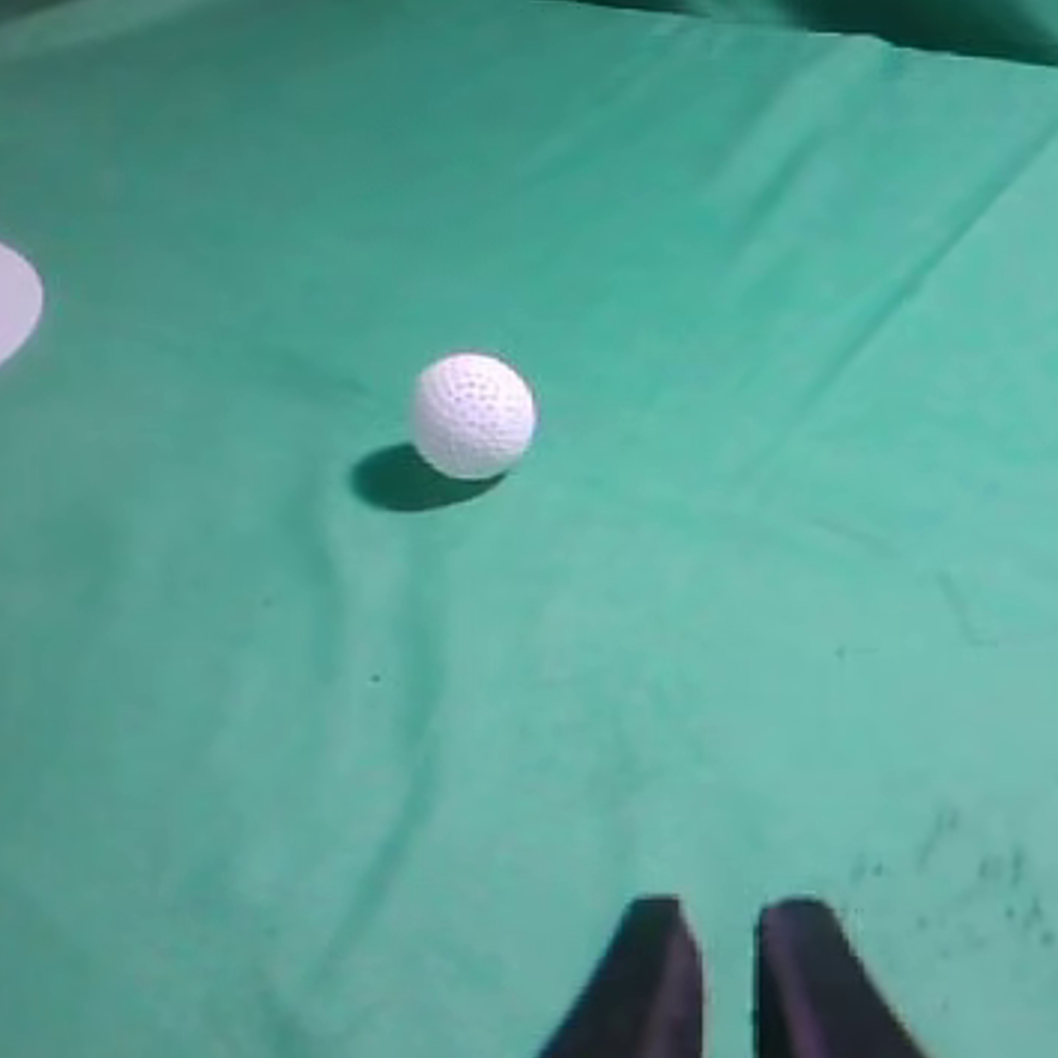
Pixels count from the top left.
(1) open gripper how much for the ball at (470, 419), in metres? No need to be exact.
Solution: Around 0.04m, I'd say.
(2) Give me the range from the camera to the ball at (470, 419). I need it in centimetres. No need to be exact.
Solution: Somewhere near 46cm.
